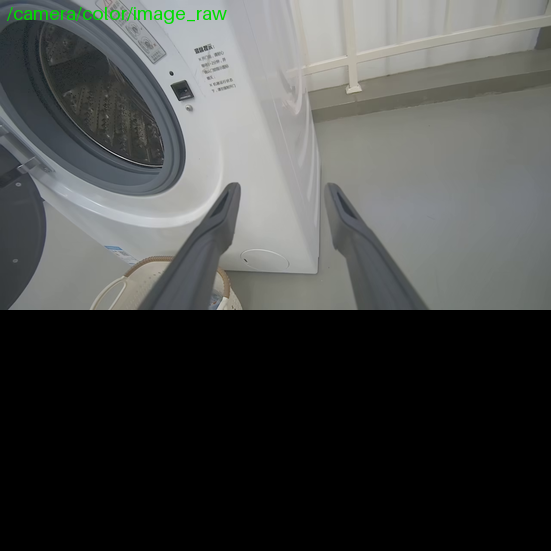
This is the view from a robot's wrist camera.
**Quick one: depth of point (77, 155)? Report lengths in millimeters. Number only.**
397

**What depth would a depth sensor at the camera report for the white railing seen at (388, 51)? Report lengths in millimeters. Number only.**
782

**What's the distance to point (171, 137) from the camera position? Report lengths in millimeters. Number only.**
281

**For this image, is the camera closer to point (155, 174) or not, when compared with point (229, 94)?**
no

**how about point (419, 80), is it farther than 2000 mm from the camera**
no

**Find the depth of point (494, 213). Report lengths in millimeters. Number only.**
420

